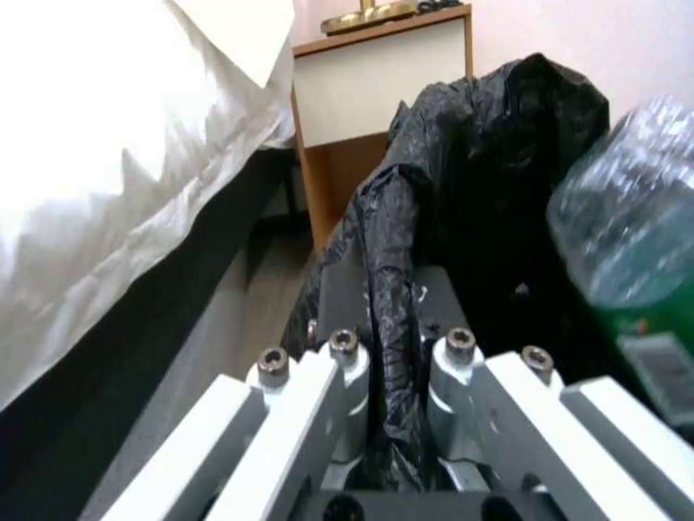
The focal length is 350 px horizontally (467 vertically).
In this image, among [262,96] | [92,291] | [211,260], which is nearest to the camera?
[92,291]

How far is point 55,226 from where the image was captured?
23.1 cm

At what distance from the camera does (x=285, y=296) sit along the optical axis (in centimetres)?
93.5

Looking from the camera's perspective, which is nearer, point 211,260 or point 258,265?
point 211,260

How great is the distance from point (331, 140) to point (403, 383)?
743 millimetres

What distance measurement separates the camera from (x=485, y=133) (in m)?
0.15

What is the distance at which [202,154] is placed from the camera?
0.45 m

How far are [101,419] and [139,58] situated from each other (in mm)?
260

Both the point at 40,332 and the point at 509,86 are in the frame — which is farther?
the point at 40,332

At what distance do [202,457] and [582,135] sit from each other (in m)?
0.18

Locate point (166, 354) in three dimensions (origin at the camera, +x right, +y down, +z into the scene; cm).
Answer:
(-20.5, 8.2, 40.0)

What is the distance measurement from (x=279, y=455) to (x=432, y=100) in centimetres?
12.1

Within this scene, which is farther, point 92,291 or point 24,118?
point 92,291

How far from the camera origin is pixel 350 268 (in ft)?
0.40

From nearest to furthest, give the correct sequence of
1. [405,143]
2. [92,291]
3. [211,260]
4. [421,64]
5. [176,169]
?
[405,143], [92,291], [176,169], [211,260], [421,64]

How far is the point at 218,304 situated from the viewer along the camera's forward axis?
55.6cm

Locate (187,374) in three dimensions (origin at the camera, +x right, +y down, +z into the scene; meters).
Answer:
(-0.198, 0.108, 0.438)

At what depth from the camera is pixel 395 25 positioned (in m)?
0.71

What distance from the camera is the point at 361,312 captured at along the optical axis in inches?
4.13

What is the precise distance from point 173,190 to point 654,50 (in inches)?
49.15

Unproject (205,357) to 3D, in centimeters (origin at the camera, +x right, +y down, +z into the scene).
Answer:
(-19.6, 10.2, 48.9)

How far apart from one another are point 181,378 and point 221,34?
33.4 cm

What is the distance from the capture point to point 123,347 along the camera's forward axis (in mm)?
332
